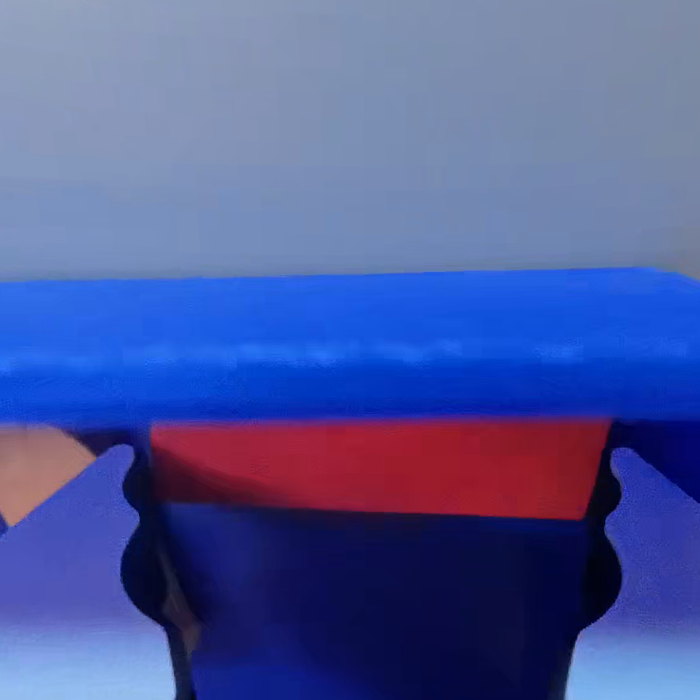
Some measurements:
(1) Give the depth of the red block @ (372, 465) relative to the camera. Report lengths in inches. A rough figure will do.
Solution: Depth: 5 in.
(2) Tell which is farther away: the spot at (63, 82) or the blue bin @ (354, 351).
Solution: I think the spot at (63, 82).
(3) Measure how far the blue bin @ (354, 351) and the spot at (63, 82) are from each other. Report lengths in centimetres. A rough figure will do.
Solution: Looks like 12 cm.
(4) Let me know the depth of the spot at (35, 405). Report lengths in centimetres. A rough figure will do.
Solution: 4 cm from the camera.
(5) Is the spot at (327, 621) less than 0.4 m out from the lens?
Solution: yes
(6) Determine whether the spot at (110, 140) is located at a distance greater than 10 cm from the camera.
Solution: yes
